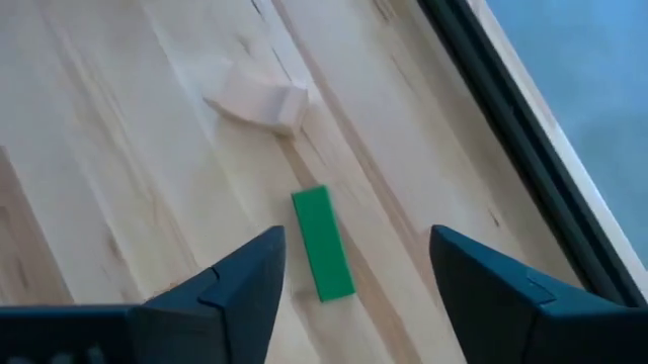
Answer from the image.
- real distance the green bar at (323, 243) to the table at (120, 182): 15.5 cm
